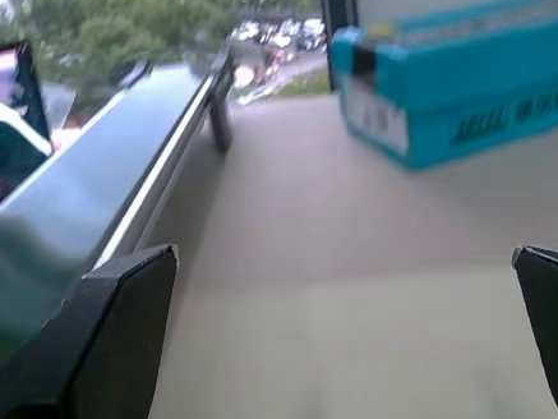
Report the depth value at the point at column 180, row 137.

Somewhere near 34.0 cm.

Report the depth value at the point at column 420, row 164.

Somewhere near 38.5 cm.

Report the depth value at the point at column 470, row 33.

Somewhere near 35.3 cm.

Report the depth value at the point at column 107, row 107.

Somewhere near 43.2 cm.

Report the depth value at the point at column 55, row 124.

Somewhere near 66.2 cm.

